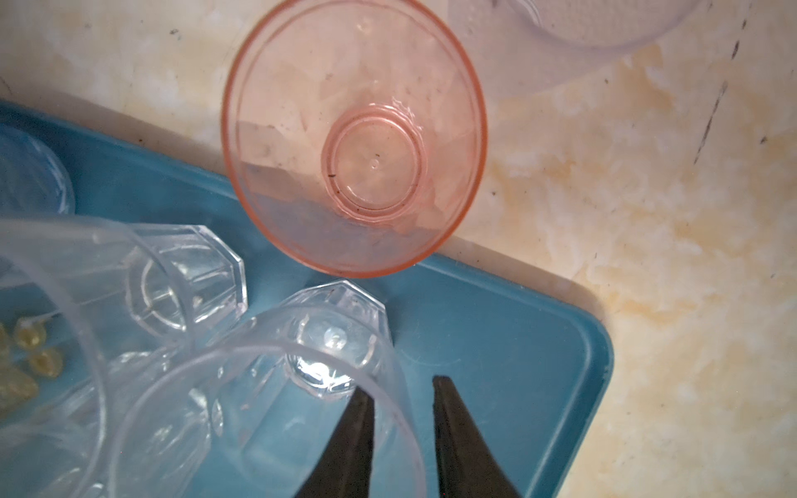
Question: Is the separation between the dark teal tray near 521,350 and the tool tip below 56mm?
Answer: No

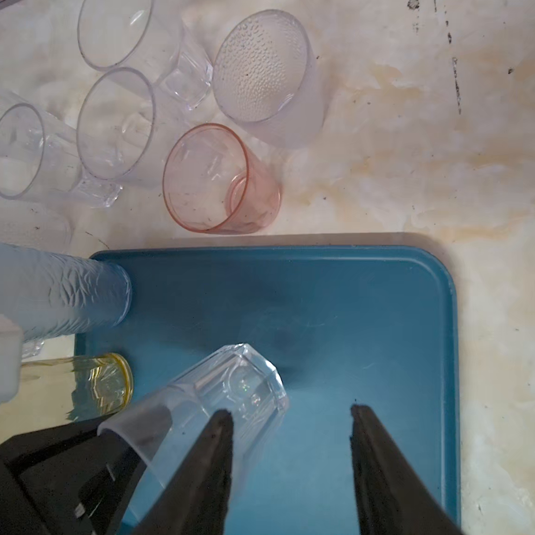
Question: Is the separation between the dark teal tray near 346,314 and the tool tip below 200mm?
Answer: Yes

